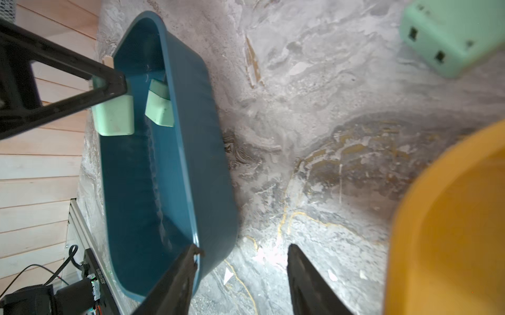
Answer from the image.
Question: Robot, how far forward along the tool axis is the blue tray at (171, 207) from your fingertips (mm)?
Answer: about 121 mm

Question: how far sideways is the blue tray at (171, 207) from the tool tip
(in mm)
Answer: 101 mm to the left

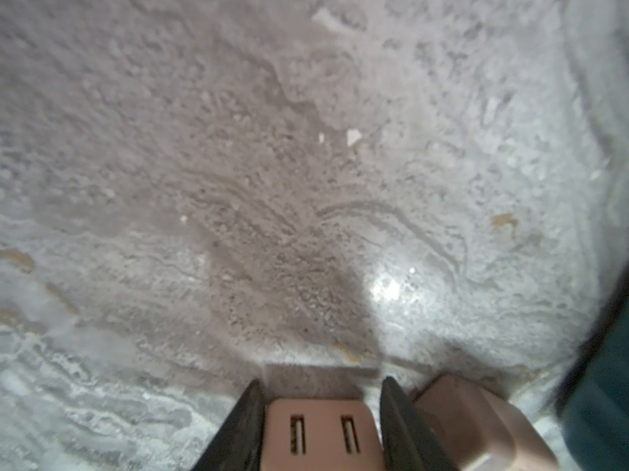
Question: how far sideways is the beige plug at (319, 435) from the tool tip
(in mm)
Answer: 1 mm to the left

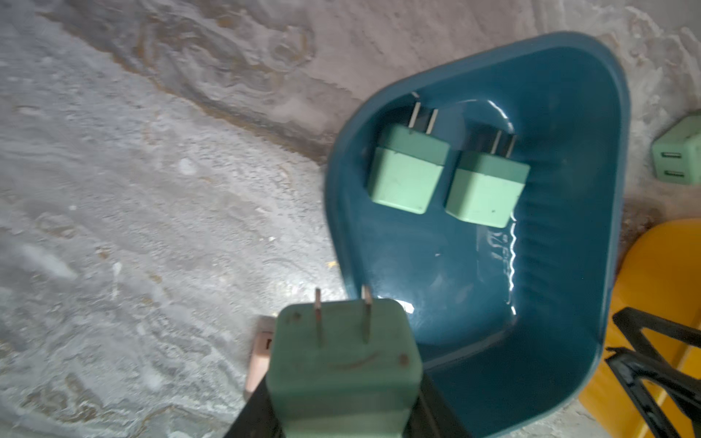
Question: how far sideways is the green plug at (410, 154) from the tool tip
(in mm)
Answer: 39 mm to the right

